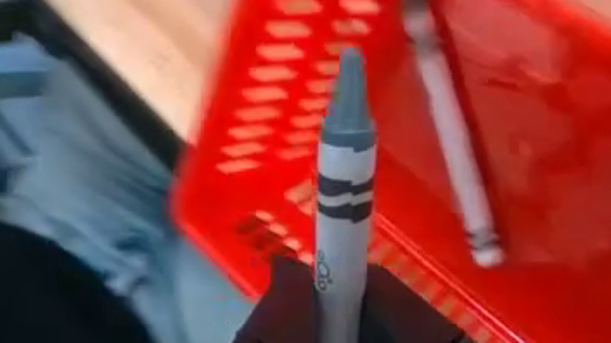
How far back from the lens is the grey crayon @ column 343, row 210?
Roughly 3.3 in.
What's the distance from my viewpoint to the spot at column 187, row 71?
Looks like 9.5 in.
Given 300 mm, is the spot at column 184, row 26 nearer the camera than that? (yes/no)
yes
